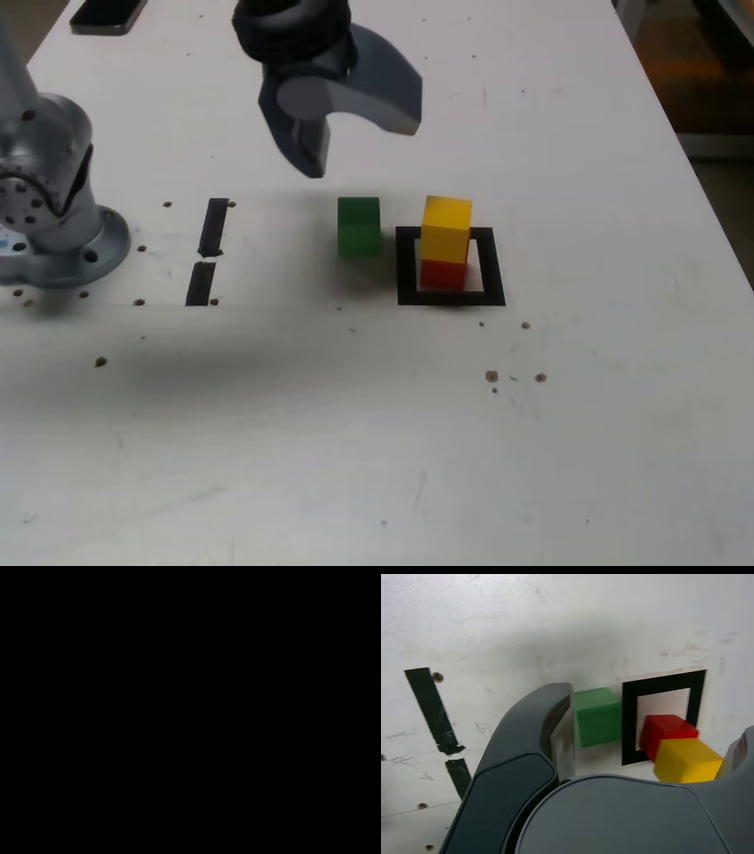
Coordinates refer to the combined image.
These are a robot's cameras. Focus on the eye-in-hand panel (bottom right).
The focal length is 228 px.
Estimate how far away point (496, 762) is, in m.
0.075
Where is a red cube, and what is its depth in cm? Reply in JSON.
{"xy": [667, 732], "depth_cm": 22.2}
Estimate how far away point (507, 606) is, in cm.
18.4
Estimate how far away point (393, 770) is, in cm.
22.5
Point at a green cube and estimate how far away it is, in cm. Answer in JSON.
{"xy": [596, 716], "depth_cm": 19.6}
